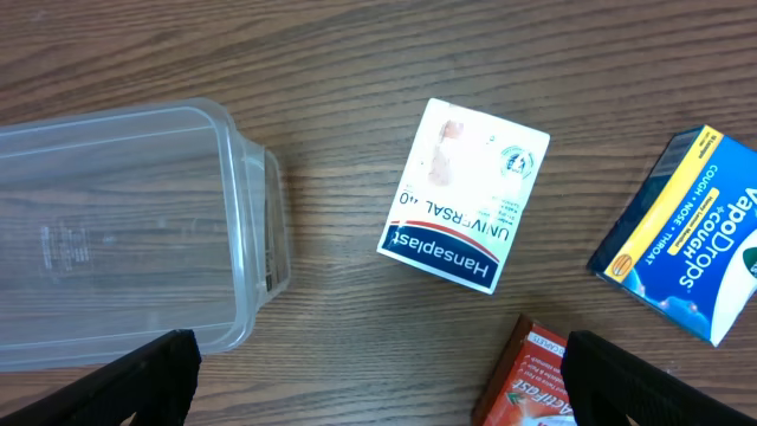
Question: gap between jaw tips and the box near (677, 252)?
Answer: 23.4 cm.

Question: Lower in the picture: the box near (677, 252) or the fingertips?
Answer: The fingertips.

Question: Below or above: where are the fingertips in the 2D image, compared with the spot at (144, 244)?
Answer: Below.

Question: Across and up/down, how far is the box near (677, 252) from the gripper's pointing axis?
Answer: Right 18.6 cm, down 5.0 cm.

